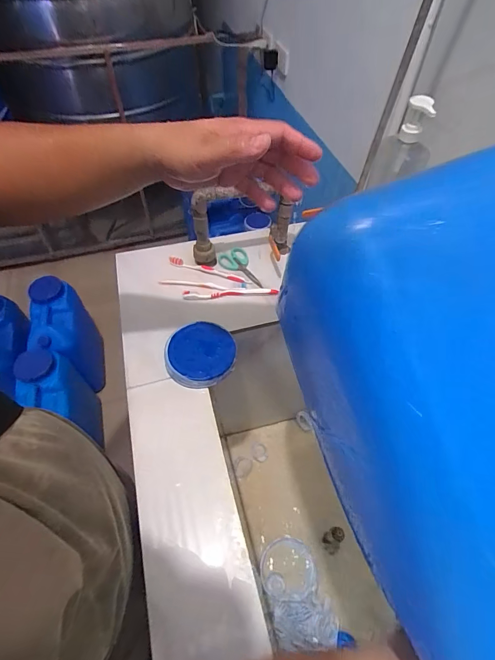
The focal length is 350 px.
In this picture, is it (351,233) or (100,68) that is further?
(100,68)

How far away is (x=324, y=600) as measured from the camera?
722 mm

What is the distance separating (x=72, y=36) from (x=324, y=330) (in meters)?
1.776

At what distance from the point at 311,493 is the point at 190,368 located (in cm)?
50.1

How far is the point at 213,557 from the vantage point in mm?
440

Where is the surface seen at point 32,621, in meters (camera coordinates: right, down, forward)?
(-0.131, 0.178, 0.215)

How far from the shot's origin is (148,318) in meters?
0.693

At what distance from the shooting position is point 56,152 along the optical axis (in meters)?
0.355

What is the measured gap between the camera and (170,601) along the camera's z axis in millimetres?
419

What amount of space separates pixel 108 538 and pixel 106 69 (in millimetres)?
1770

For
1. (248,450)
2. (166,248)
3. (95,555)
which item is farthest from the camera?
(248,450)

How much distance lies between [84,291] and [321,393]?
1723 mm

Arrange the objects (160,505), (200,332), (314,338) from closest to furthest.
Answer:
1. (314,338)
2. (160,505)
3. (200,332)

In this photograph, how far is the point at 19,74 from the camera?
1.507 metres

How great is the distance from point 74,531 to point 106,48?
1759mm

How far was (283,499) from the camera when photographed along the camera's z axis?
84.9 cm

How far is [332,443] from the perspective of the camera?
33.6 cm

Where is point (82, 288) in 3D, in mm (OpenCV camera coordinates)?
(-835, -208, 1782)

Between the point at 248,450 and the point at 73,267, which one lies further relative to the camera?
the point at 73,267

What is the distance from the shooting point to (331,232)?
20.7 cm

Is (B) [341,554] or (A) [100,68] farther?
(A) [100,68]

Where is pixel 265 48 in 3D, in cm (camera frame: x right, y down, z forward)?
(6.5, -101.3, 126.3)
